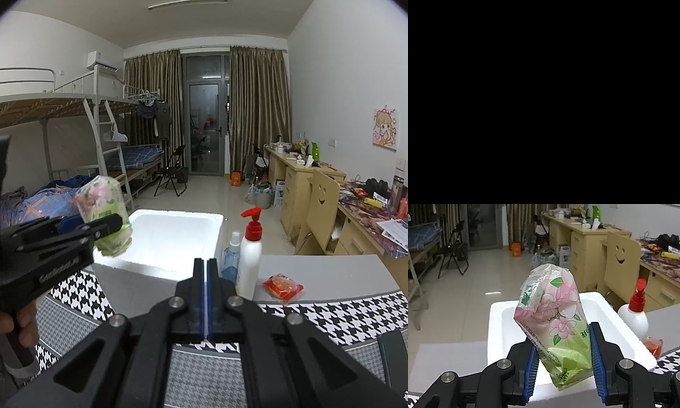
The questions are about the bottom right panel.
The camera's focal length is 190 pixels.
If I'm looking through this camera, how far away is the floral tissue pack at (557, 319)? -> The estimated depth of the floral tissue pack at (557, 319) from the camera is 101 millimetres.
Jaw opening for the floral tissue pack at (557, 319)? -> The real width of the floral tissue pack at (557, 319) is roughly 35 millimetres.
